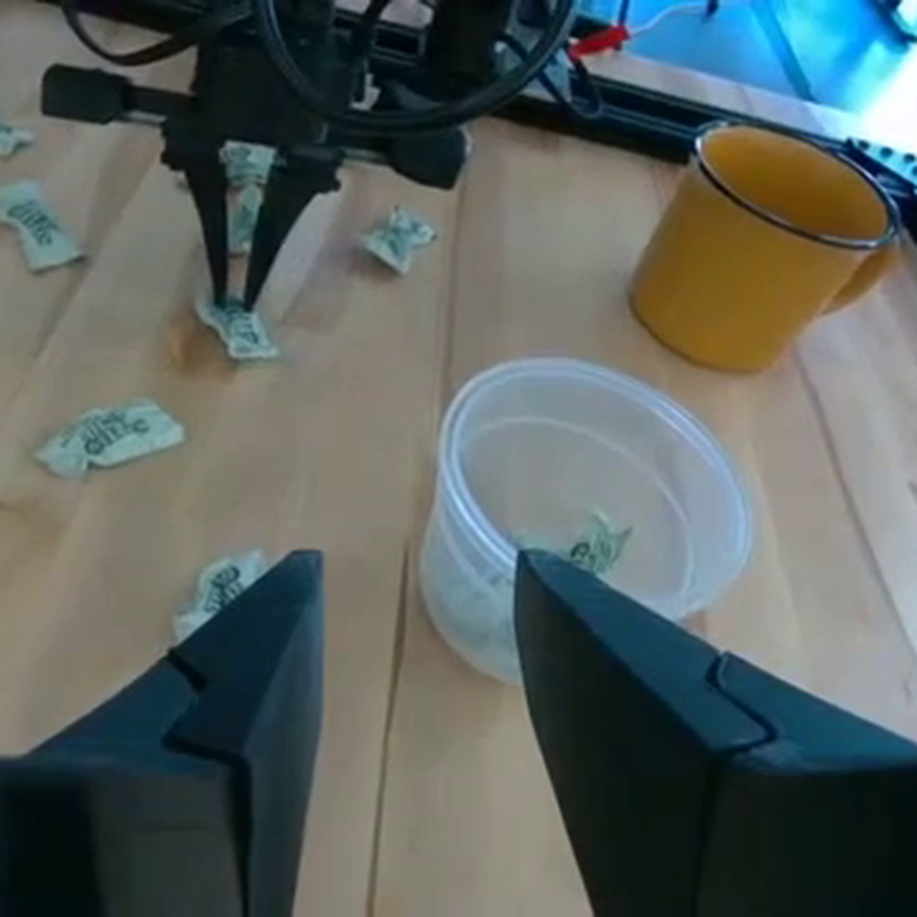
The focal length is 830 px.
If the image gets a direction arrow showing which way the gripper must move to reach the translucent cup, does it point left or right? right
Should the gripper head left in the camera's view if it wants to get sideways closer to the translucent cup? no
